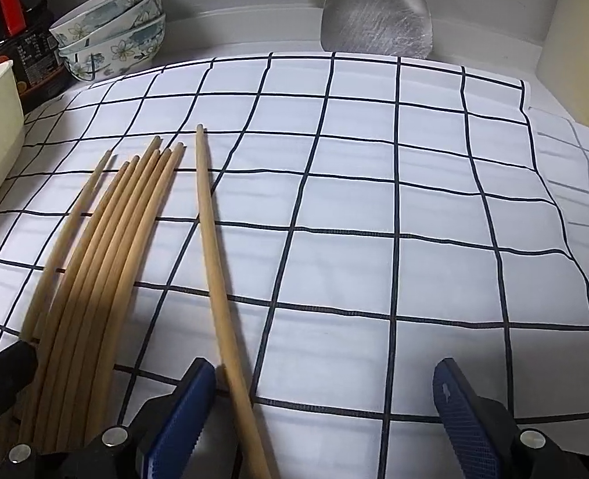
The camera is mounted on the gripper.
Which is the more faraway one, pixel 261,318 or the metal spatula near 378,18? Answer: That would be the metal spatula near 378,18.
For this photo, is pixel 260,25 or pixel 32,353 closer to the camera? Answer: Pixel 32,353 is nearer the lens.
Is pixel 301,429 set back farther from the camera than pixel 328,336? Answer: No.
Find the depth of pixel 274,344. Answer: That's 13 cm.
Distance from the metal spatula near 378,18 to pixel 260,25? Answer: Roughly 15 cm.
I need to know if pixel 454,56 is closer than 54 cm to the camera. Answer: Yes.
